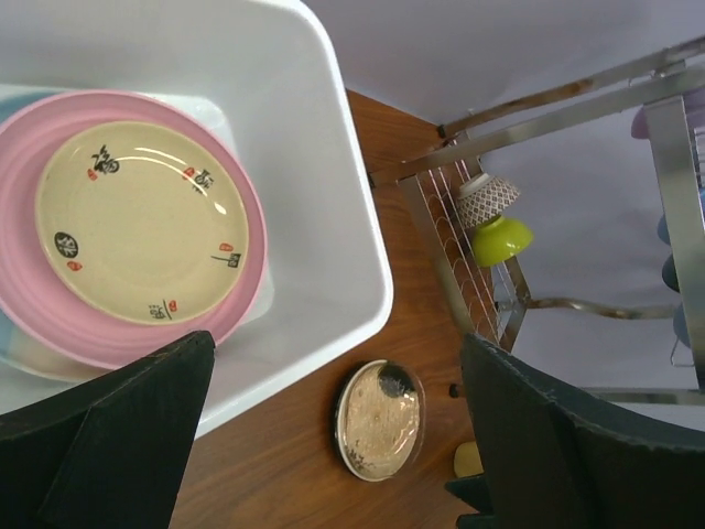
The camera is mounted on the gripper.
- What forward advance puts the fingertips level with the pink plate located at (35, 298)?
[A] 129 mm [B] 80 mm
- B
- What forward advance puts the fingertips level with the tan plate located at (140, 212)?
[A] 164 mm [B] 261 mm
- A
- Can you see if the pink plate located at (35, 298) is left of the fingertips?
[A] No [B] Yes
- B
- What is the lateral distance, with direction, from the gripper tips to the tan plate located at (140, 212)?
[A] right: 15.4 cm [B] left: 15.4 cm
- B
